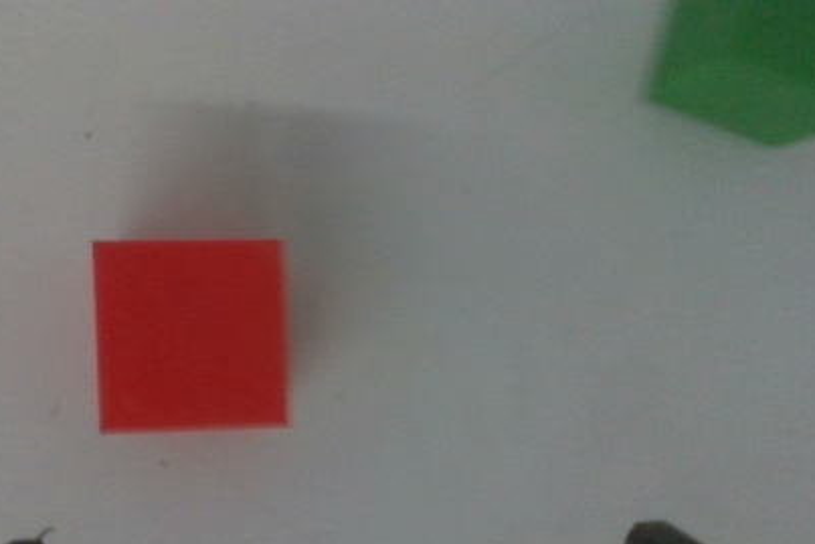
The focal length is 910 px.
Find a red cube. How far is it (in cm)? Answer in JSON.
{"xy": [191, 332], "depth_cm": 23.9}
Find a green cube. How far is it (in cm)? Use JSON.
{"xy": [775, 59], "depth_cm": 26.1}
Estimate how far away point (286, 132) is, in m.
0.291
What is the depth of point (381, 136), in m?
0.295
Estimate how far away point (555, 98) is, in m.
0.304
